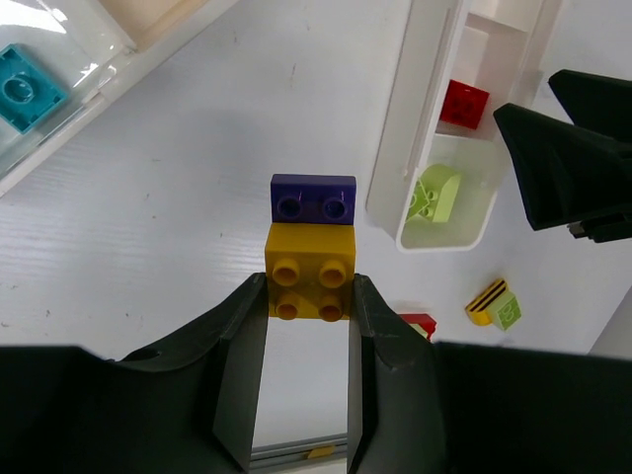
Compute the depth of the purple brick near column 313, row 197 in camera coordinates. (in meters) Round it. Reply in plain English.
The z-distance from the camera to the purple brick near column 313, row 197 is 0.14 m.
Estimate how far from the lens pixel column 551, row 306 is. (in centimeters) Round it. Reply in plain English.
Pixel column 551, row 306 has a depth from the camera of 59 cm.
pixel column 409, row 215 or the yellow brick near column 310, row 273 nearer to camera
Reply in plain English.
Checking pixel column 409, row 215 against the yellow brick near column 310, row 273, the one with less depth is the yellow brick near column 310, row 273.
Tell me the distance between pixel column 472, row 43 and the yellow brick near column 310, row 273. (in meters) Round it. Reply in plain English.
From pixel column 472, row 43 to the yellow brick near column 310, row 273 it is 0.29 m.
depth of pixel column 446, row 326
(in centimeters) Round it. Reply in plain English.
Seen from the camera, pixel column 446, row 326 lies at a depth of 49 cm.
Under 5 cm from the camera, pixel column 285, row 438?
no
